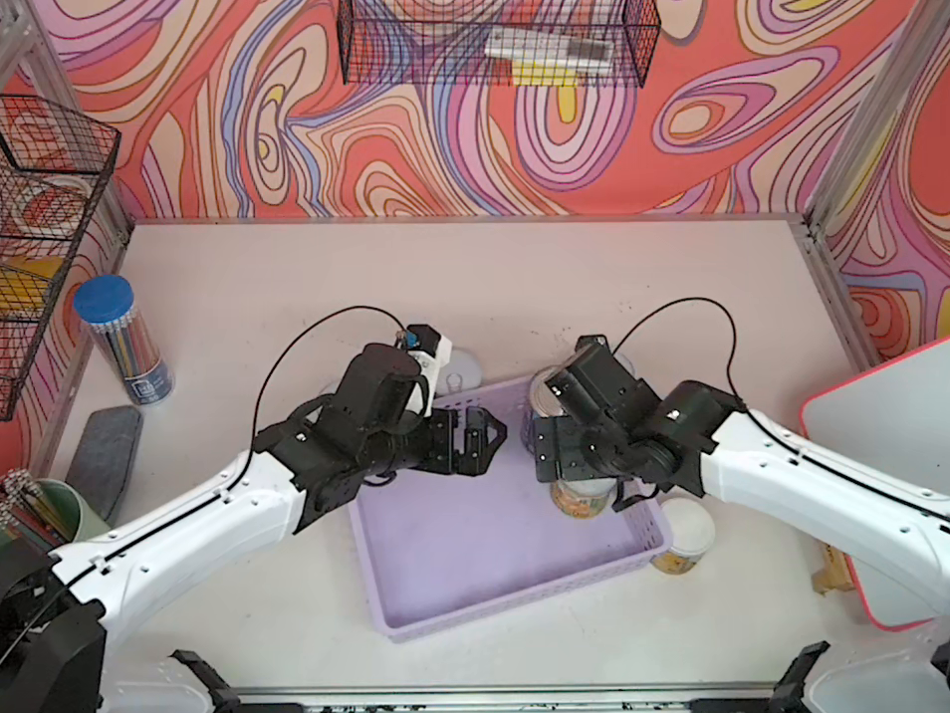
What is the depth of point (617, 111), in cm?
111.5
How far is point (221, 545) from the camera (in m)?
0.507
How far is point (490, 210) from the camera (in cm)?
126.7
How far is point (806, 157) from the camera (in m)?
1.182
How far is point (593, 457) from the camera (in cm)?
71.8
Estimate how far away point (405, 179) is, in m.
1.210
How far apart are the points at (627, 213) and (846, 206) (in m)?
0.350
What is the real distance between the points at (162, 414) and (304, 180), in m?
0.434
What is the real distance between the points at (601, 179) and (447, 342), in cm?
56.4
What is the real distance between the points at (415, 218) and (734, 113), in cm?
53.5
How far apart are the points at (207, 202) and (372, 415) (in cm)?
73.3
